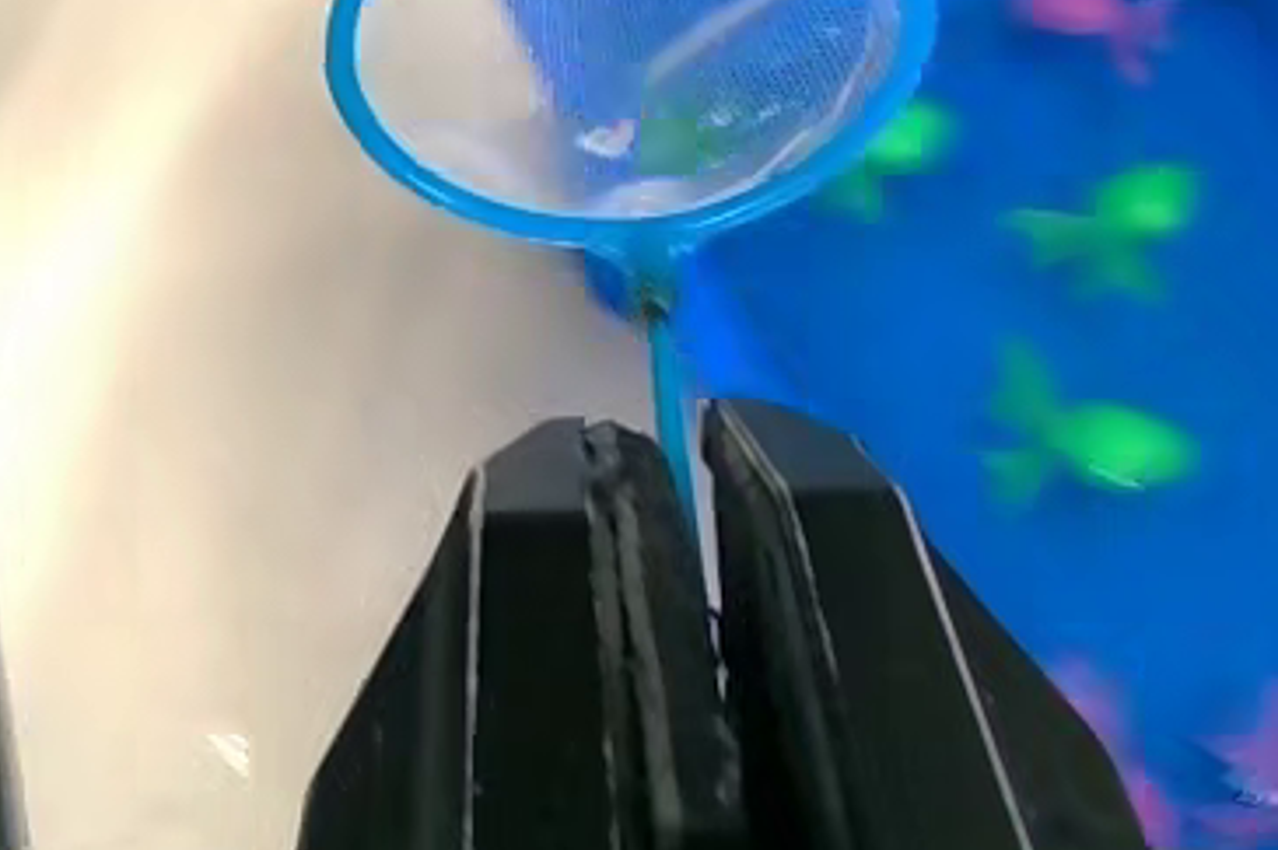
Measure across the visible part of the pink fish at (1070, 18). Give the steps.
Real size ≈ 3.7 cm
Opposite edges: (1014, 4), (1163, 41)
Apparent size = √((1163 − 1014)² + (41 − 4)²) = 154 px
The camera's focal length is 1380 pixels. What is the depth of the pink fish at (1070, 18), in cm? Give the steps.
Depth = focal length × real size ÷ apparent size = 1380 × 3.7 ÷ 154 = 33.2 cm
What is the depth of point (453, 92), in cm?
16.6
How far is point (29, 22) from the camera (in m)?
0.417
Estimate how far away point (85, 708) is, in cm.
28.2
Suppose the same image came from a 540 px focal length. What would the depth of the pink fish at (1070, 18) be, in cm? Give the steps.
Depth = focal length × real size ÷ apparent size = 540 × 3.7 ÷ 154 = 13.0 cm
